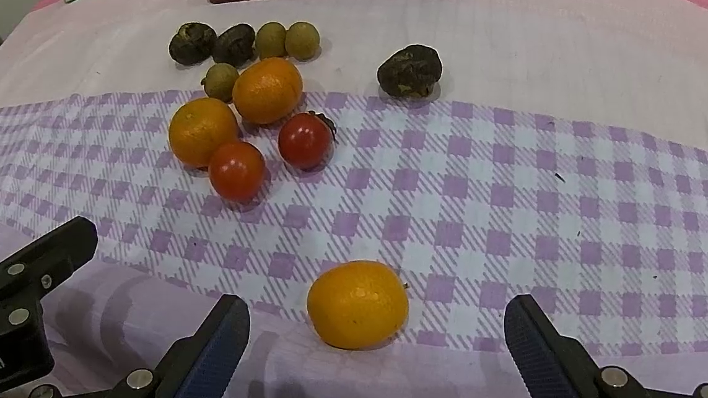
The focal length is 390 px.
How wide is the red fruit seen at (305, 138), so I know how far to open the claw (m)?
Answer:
0.028 m
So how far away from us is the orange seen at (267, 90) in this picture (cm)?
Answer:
20.2 cm
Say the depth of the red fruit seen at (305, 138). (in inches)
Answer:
7.7 in
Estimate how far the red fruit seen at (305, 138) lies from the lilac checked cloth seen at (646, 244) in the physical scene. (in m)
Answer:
0.199 m
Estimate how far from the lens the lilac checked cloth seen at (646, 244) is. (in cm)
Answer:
17.9 cm
